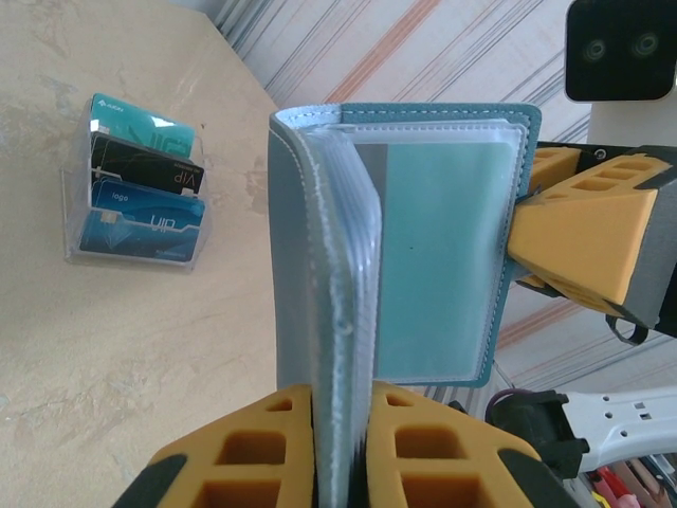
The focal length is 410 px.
Depth comparison of the surface at (419, 451) and the surface at (538, 360): the farther is the surface at (538, 360).
Of the surface at (59, 251) and the teal card located at (439, 259), the one farther from the camera is the surface at (59, 251).
Measured from the camera, the surface at (468, 212) is 12 centimetres away.
The 3D distance between the surface at (579, 325) and the teal card located at (439, 259) comes to 68 centimetres.
The direct distance between the surface at (59, 251) and the surface at (538, 360) works out to 73 centimetres.
The camera is separated from the surface at (73, 266) by 31 centimetres.
The surface at (579, 325) has a depth from the camera of 68 centimetres.
